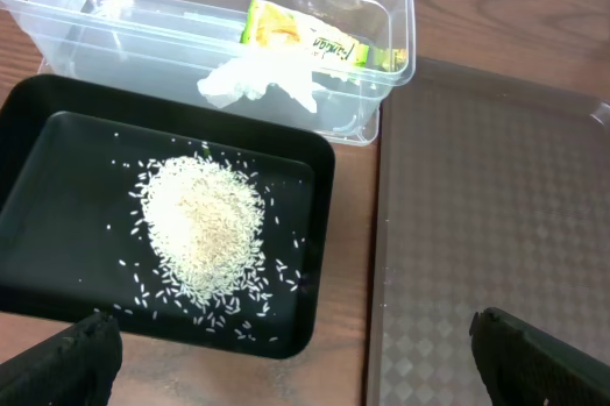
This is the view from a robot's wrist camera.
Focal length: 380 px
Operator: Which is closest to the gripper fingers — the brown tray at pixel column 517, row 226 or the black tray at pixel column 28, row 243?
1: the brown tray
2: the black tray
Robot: 2
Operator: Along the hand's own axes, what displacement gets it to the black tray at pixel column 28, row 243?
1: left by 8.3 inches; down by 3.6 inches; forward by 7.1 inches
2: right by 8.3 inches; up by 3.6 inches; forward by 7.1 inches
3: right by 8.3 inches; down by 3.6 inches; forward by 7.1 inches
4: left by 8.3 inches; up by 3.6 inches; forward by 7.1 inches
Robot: 1
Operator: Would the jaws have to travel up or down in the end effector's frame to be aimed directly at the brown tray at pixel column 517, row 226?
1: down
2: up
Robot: 1
